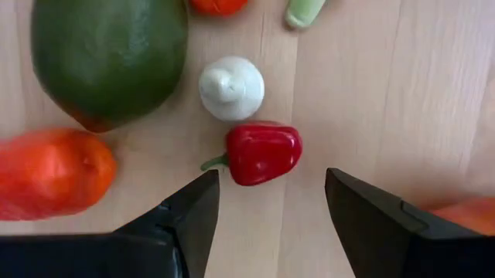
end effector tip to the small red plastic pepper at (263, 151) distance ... 1.4 cm
